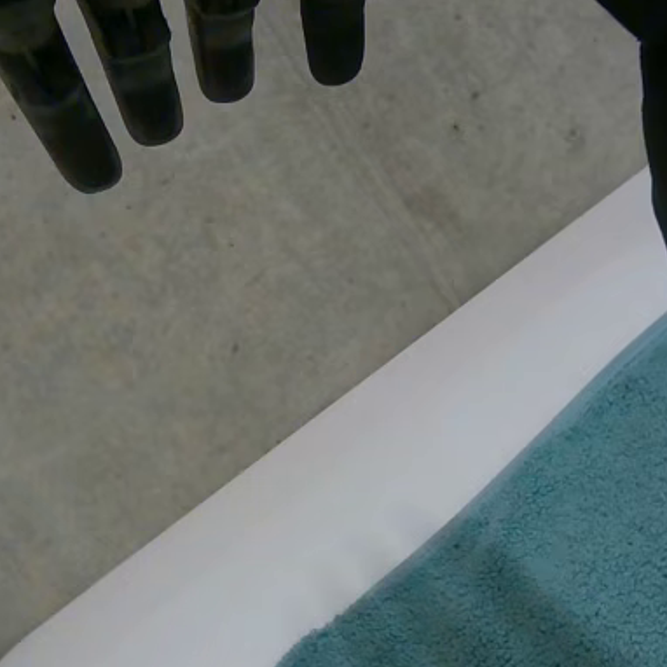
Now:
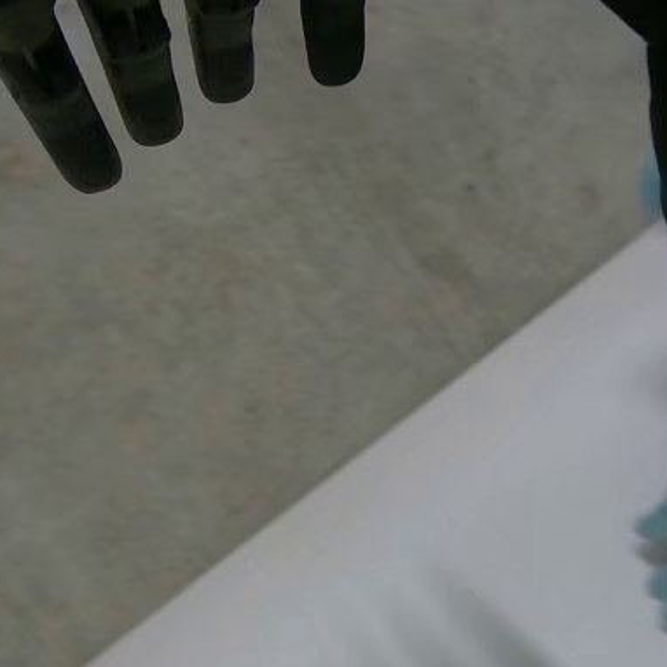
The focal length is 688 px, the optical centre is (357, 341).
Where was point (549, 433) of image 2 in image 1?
[532, 360]
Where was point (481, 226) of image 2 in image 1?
[466, 167]
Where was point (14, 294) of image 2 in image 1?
out of view
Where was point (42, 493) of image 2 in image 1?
[26, 429]
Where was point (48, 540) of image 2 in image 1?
[32, 476]
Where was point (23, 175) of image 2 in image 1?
[1, 106]
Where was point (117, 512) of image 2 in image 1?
[102, 449]
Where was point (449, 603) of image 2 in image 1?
[432, 514]
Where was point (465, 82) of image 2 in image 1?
[452, 20]
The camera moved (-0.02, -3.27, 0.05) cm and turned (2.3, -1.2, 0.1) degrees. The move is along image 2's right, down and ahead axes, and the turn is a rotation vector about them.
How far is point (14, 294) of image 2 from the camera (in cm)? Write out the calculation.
Match in image 1: out of view, so can't triangulate
Estimated depth ~ 59.9 cm
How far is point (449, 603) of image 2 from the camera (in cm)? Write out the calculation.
Match in image 1: (432, 514)
Lens distortion: small
With the camera's turn undone = (432, 514) rotated by (-2.3, 1.2, -0.1) degrees = (448, 544)
Parallax in y = 544 - 603 = -59 px
Pixels from centre = 544 - 341 = 203 px
Depth = (focal length * move down - pixels from centre * move ahead) / parallax = (688 * (-3.27) - 203 * 0.05) / (-59) = (-2249.76 - 10.15) / (-59) = -2259.91 / (-59) = 38.3 cm
